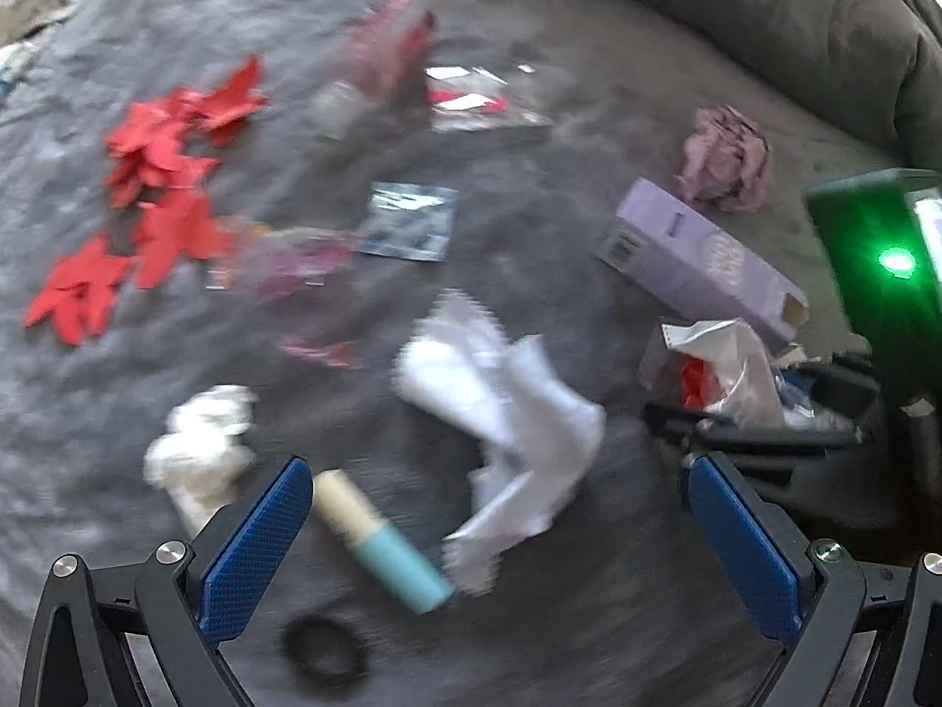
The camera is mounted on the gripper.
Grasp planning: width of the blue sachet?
4.6 cm
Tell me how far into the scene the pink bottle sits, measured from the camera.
22.6 cm
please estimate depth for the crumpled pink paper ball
22.3 cm
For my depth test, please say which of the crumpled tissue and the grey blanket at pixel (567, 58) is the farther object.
The grey blanket
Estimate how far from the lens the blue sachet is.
22.0 cm
